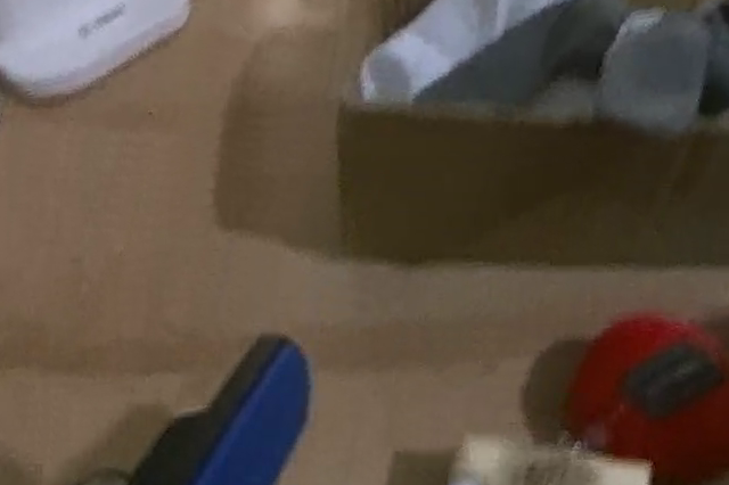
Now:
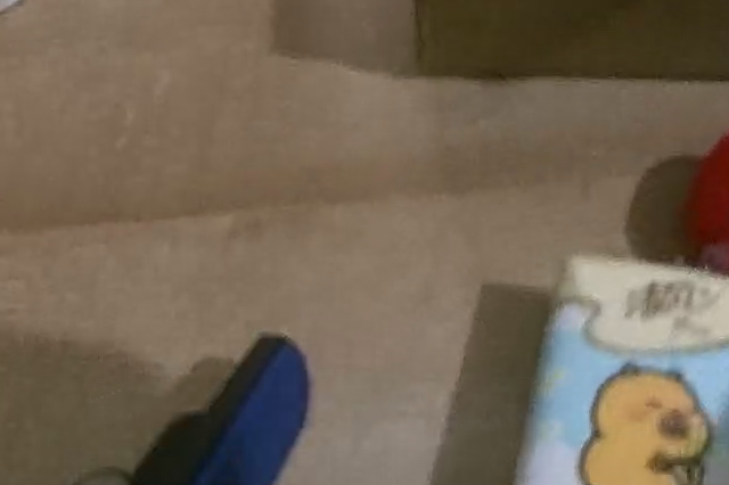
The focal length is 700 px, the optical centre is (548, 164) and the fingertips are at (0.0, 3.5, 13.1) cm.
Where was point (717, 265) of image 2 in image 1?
[593, 443]
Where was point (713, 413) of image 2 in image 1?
out of view
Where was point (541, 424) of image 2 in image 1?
out of view
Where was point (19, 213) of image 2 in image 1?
out of view
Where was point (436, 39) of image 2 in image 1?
[359, 229]
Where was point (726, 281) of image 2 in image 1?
[599, 458]
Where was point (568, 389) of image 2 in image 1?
out of view
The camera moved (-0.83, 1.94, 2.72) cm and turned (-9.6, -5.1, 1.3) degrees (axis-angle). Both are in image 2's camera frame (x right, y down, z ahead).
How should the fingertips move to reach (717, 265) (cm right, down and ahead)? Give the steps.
In image 1: (593, 443)
Lens distortion: large, but it mostly cancels out here
Without the rotation = (593, 443) rotated by (9.6, 5.1, -1.3) degrees = (657, 315)
Parallax in x = 657 - 717 = -60 px
Pixels from centre = 657 - 548 = 109 px
Depth = (focal length · move right - pixels from centre · move ahead) / parallax = (700 · (-0.83) - 109 · 2.72) / (-60) = (-581 - 296.48) / (-60) = -877.48 / (-60) = 14.6 cm
Right of the camera = (x - centre x) · depth / focal length = (717 - 548) · 14.6 / 700 = 3.5 cm
Down from the camera = (y - centre y) · depth / focal length = (265 - 164) · 14.6 / 700 = 2.1 cm
Offset = (right, down, depth) - fingertips = (3.5, 2.1, 14.6) - (0.0, 3.5, 13.1) = (3.5, -1.4, 1.5) cm
Between the fingers? no
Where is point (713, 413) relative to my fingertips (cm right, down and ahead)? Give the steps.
In image 1: out of view, so can't triangulate
Depth ≈ 11.3 cm
Right of the camera ≈ 2.9 cm
Down from the camera ≈ 4.3 cm
Offset = (right, down, depth) - fingertips = (2.9, 4.3, 11.3) - (0.0, 3.5, 13.1) = (2.9, 0.8, -1.8) cm
Between the fingers? maybe
